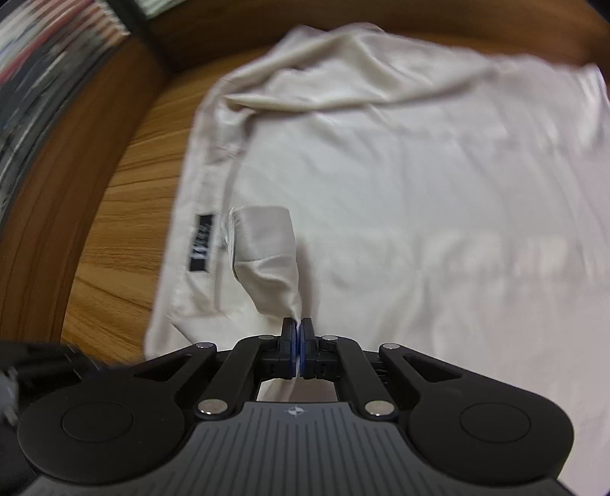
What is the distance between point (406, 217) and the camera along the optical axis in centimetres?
20.7

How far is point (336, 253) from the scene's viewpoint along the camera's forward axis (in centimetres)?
21.5

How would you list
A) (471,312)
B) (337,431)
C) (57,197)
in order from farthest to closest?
(57,197)
(471,312)
(337,431)

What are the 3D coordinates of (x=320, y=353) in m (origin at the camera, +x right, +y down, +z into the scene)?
(0.008, 0.035, 0.099)

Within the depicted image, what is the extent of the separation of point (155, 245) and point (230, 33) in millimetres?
355

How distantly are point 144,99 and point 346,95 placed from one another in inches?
14.55

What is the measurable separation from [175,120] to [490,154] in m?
0.406

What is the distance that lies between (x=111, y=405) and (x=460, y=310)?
197mm

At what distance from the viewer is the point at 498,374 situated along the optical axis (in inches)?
5.73

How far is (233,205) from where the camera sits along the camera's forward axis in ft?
0.867

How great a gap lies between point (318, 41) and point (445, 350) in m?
0.371

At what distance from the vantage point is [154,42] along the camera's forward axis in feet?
1.202

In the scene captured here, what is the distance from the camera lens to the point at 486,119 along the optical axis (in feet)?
0.698

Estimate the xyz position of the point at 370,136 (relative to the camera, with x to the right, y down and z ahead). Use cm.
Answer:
(6.9, -11.3, 24.5)

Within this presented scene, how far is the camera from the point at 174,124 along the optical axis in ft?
1.190

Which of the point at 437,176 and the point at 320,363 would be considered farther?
the point at 437,176

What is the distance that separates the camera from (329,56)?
0.985ft

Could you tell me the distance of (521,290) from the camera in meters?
0.159

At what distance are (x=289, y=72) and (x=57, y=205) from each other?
372 millimetres

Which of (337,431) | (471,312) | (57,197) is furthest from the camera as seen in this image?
(57,197)

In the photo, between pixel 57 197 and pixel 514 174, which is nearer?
pixel 514 174

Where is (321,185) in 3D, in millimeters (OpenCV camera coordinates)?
(21, -63, 242)
